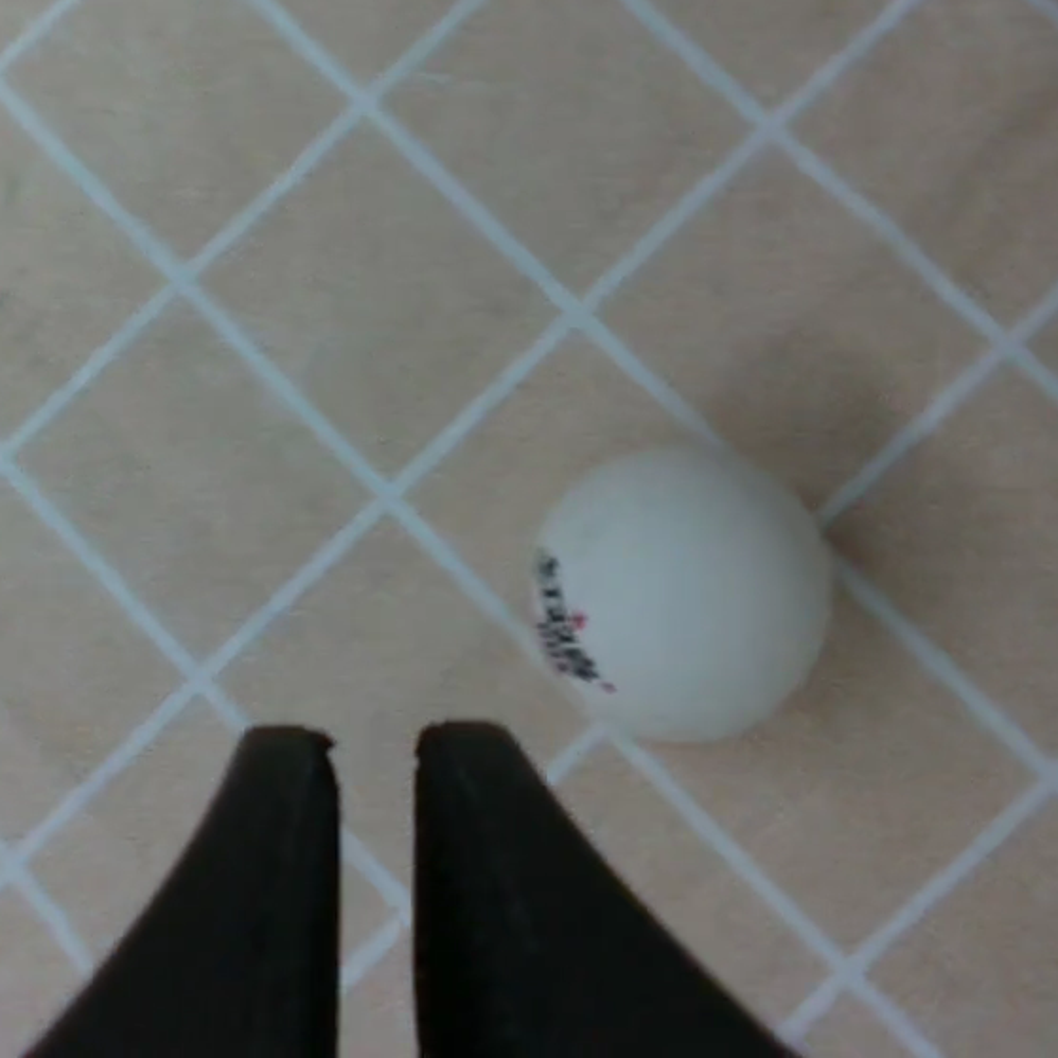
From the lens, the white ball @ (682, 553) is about 22 centimetres away.
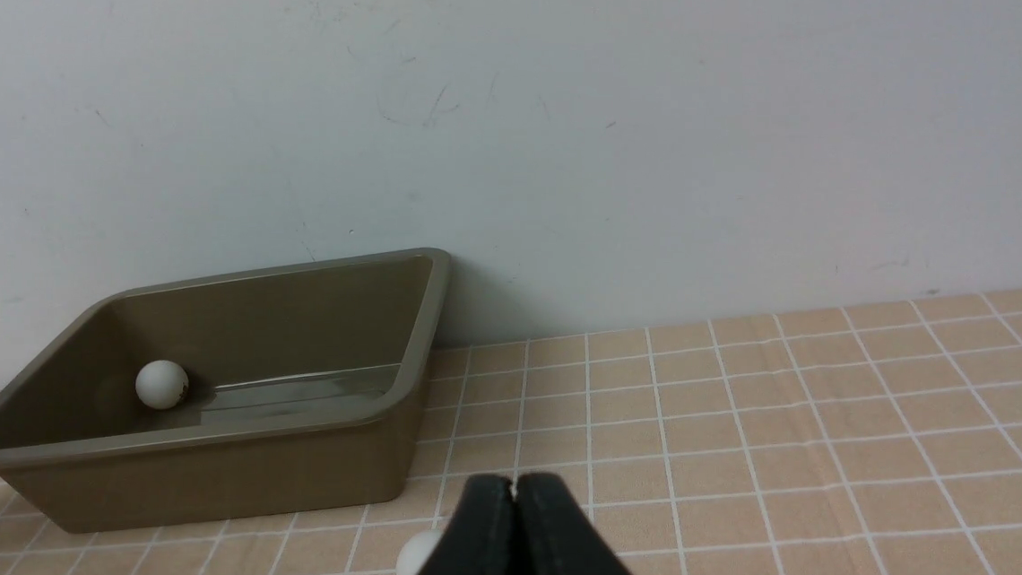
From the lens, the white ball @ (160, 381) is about 65 centimetres away.
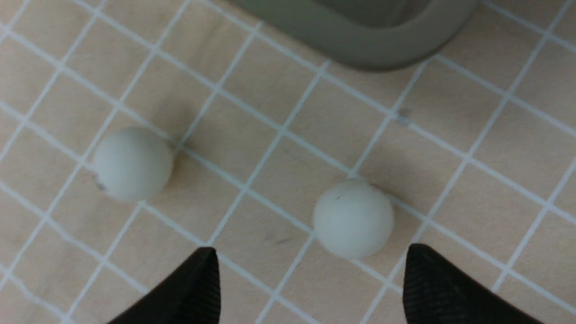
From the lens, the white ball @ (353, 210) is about 19 centimetres away.
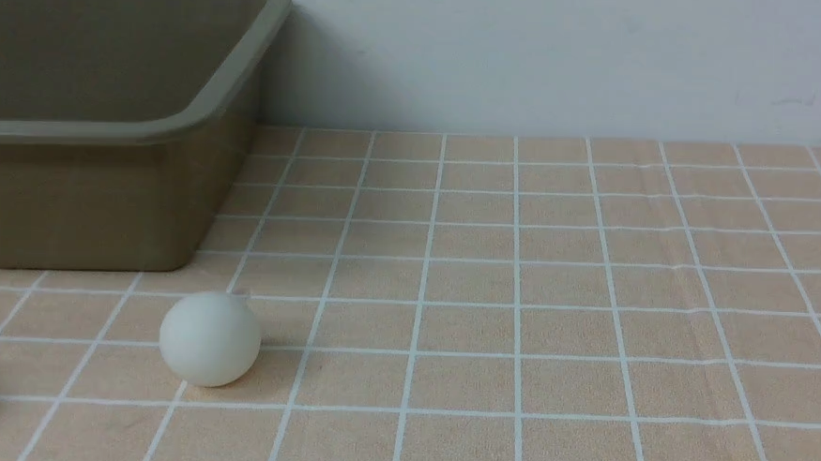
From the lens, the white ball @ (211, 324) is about 34 centimetres away.
